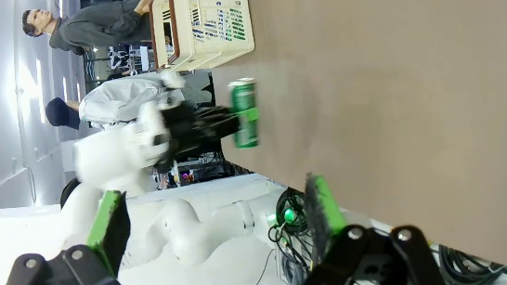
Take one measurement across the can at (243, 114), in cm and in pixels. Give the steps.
Actual size ≈ 13.6 cm
Endpoints: (242, 79), (244, 148)
Size in pixels = √((244 − 242)² + (148 − 79)²) = 69 px
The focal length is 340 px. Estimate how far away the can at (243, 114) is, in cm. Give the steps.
Depth = focal length × actual size ÷ size in pixels = 340 × 13.6 ÷ 69 = 67.0 cm
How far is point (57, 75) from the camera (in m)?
5.101
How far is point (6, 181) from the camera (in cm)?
289.7
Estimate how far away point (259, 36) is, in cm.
80.2
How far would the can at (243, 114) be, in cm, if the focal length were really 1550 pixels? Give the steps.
Depth = focal length × actual size ÷ size in pixels = 1550 × 13.6 ÷ 69 = 305.5 cm
